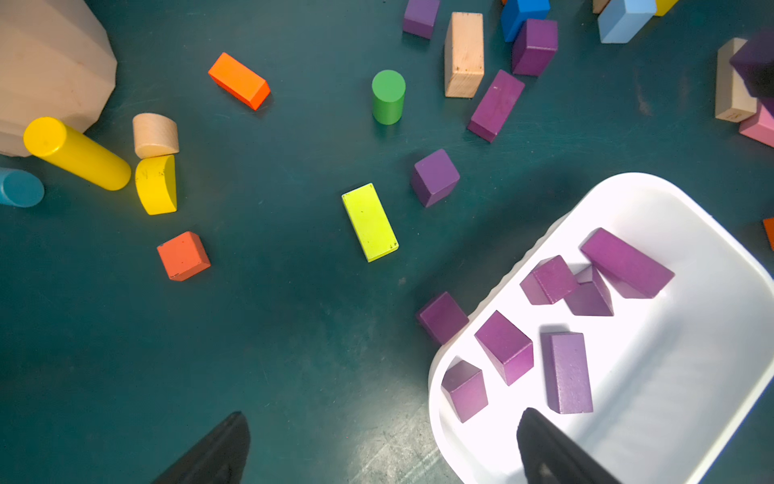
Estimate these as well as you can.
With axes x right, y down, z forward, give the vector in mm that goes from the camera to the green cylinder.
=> [6, -145, 237]
